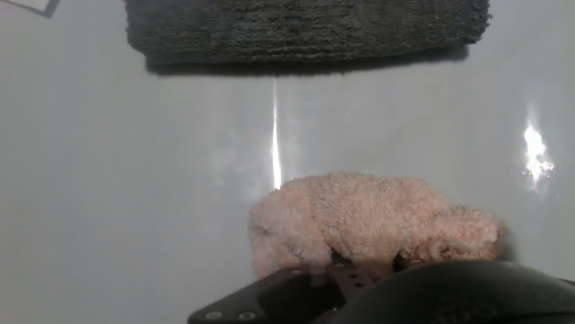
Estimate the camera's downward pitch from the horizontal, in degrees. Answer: 82°
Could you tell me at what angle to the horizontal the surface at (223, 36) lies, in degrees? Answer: 38°
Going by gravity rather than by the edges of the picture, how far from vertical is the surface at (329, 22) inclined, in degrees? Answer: 73°
